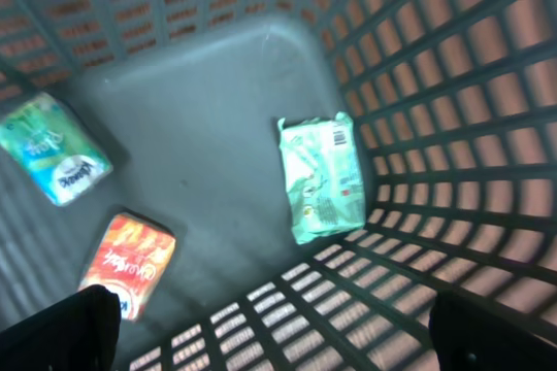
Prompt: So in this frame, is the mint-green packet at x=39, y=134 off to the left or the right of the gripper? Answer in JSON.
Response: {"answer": "left"}

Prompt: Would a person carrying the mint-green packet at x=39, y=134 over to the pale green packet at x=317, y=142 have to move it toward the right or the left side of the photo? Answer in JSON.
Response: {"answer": "right"}

